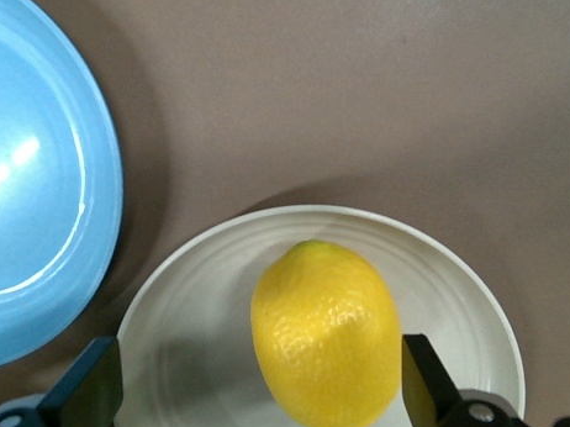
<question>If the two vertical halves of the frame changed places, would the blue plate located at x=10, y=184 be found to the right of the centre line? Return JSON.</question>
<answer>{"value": "yes"}</answer>
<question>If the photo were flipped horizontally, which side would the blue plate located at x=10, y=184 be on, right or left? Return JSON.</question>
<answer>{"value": "right"}</answer>
